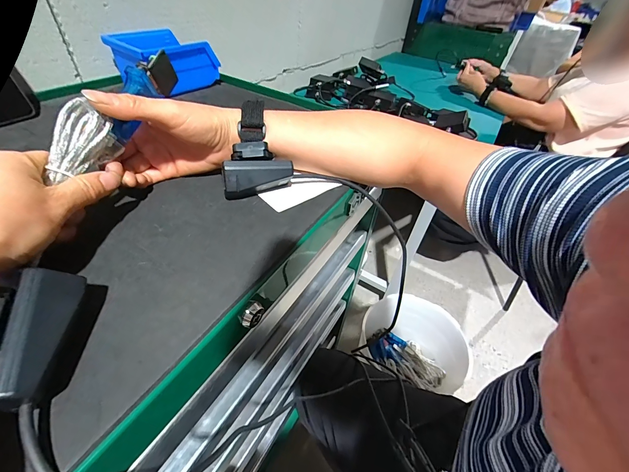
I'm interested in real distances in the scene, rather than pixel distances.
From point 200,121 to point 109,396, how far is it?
0.221 metres

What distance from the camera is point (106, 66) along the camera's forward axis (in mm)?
498

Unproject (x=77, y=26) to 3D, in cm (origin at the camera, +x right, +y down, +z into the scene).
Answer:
(-35.8, -31.7, 44.5)

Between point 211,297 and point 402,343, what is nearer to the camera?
point 211,297

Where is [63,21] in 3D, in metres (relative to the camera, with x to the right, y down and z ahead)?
(-0.367, -0.314, 0.431)

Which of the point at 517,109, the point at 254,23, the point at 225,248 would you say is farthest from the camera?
the point at 517,109

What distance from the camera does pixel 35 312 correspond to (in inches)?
6.04

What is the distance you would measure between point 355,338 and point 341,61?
107.9 cm

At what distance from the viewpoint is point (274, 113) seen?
311mm

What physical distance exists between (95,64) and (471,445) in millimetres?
719

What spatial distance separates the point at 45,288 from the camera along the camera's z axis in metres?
0.162

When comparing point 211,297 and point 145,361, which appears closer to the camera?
point 145,361

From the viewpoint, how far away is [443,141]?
31.8cm

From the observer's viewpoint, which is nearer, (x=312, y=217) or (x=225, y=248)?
(x=225, y=248)

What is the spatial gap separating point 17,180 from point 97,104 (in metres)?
0.080

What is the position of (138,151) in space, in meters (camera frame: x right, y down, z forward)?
(-0.177, -0.085, 0.296)

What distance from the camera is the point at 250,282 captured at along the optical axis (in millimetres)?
225

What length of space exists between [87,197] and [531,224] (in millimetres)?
341

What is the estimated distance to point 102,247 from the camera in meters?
0.243

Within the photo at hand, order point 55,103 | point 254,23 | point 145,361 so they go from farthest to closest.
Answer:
point 254,23
point 55,103
point 145,361

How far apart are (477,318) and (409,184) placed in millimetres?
1187

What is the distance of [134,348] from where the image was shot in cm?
18.1

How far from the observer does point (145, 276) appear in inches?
8.72
